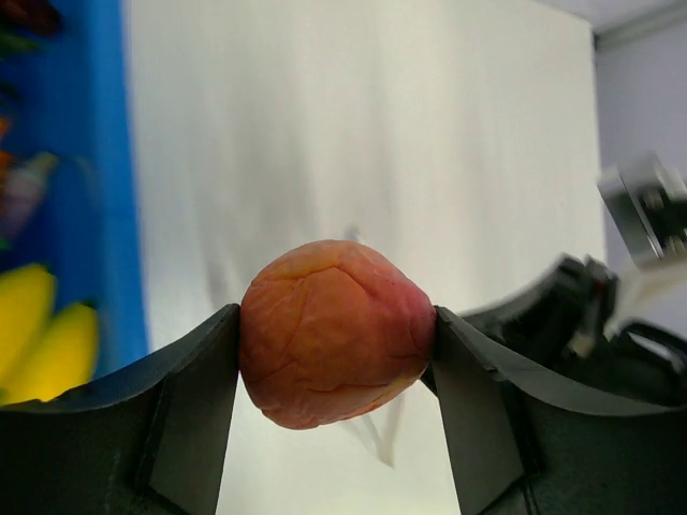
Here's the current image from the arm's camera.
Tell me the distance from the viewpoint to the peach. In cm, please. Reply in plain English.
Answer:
Approximately 11.9 cm.
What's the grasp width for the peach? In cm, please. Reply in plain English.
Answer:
Looks like 6.3 cm.
